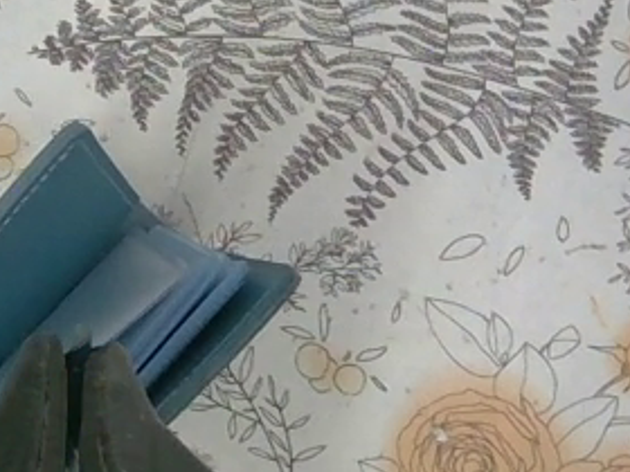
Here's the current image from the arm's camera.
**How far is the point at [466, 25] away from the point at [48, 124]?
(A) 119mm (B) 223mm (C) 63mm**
A

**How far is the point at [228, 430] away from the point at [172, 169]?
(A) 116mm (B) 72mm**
B

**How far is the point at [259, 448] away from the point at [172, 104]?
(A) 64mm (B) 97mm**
B

